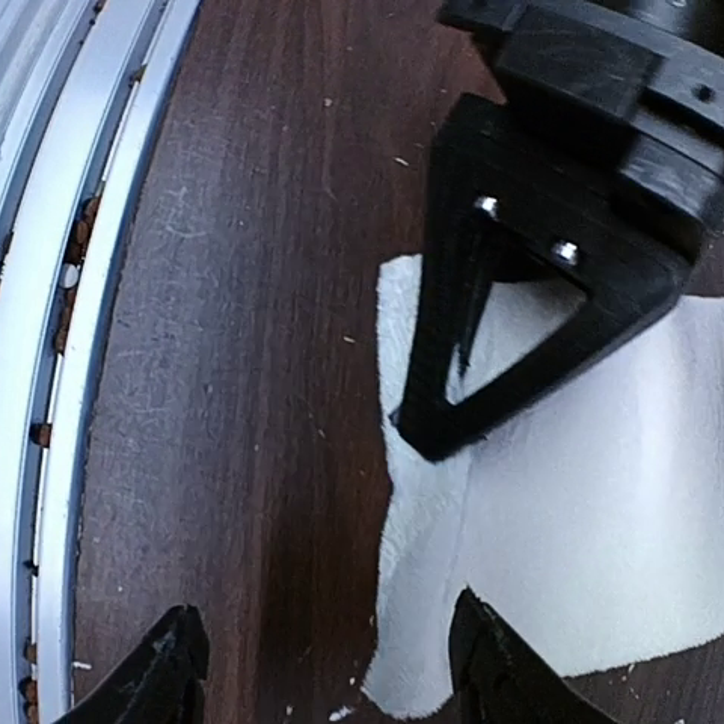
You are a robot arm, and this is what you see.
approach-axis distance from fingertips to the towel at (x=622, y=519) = 5.2 cm
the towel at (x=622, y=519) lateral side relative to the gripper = right
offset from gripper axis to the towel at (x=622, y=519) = right by 10.1 cm, down by 2.3 cm
